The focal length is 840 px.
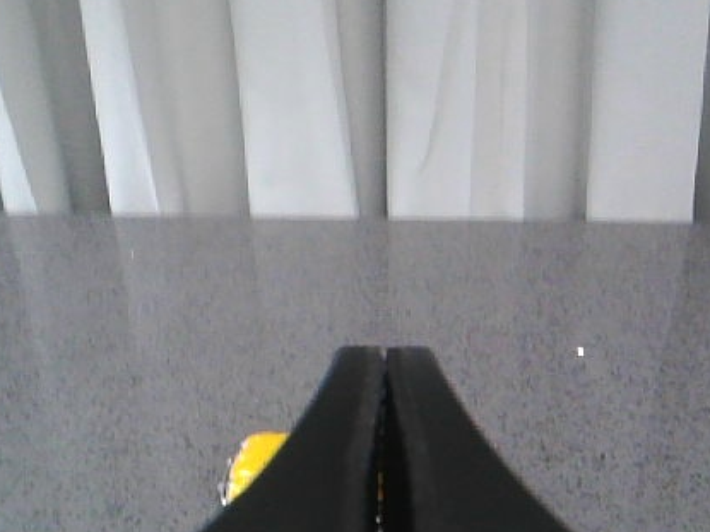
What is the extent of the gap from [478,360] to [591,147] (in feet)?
0.824

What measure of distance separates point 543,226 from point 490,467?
2.276ft

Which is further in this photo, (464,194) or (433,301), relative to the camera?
(464,194)

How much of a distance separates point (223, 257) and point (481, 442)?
65.0cm

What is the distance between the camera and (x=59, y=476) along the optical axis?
506mm

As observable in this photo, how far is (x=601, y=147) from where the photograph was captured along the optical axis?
2.381ft

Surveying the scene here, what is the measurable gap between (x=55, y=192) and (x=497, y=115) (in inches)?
16.67

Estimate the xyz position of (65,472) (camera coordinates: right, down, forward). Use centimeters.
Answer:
(-16.7, 11.9, 50.9)

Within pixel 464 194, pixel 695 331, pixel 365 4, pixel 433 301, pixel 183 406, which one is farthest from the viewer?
pixel 464 194

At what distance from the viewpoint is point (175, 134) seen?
2.593ft

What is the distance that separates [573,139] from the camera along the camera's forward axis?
0.738 meters

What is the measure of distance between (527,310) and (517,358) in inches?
2.41

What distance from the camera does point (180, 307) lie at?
25.87 inches

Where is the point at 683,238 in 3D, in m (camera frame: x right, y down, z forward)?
(0.286, -0.024, 0.727)

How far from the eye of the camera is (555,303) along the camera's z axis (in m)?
0.646

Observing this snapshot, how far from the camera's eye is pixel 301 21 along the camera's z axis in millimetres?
702

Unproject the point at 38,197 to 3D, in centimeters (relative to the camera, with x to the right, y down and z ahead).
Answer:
(-29.8, -6.5, 80.6)

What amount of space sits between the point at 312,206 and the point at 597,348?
0.310 m

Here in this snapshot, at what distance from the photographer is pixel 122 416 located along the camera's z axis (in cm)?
55.1

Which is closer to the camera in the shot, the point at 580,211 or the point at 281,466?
the point at 281,466

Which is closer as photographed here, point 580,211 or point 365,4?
point 365,4

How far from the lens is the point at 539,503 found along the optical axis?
75mm

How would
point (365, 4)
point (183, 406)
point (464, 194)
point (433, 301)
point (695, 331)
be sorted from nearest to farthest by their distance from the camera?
1. point (183, 406)
2. point (695, 331)
3. point (433, 301)
4. point (365, 4)
5. point (464, 194)
